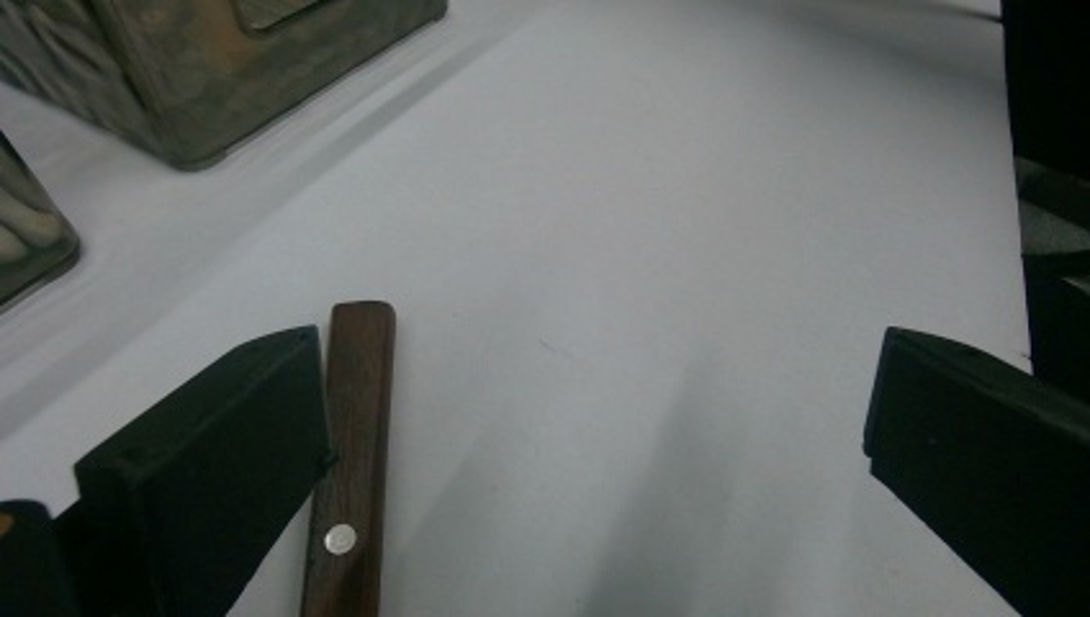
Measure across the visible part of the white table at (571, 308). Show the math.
Real span ≈ 30.2 cm
Edges: (16, 308), (1021, 308)
Span in pixels = 1021 − 16 = 1005 px
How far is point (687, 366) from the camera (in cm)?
15.7
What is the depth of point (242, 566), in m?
0.066
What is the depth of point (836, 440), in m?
0.148
